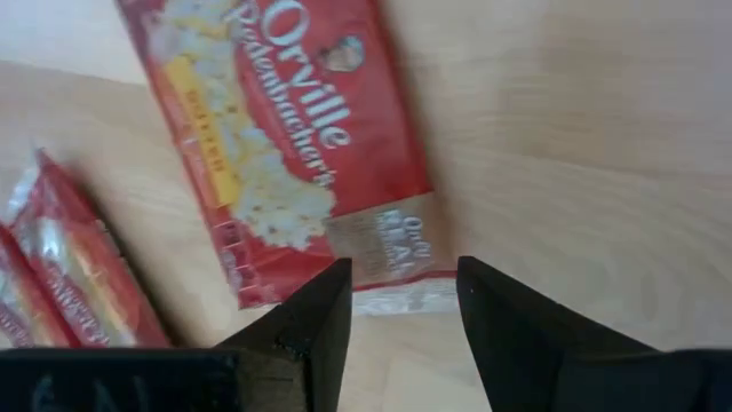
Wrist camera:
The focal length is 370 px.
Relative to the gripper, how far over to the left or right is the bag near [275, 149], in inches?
Approximately 1.8 in left.
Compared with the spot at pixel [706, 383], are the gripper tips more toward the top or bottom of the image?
The gripper tips are closer to the top edge than the spot at pixel [706, 383].
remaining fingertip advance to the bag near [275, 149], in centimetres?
Roughly 4.1 cm ahead of the tips.
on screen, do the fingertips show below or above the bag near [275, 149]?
The fingertips appear below the bag near [275, 149] in the photo.
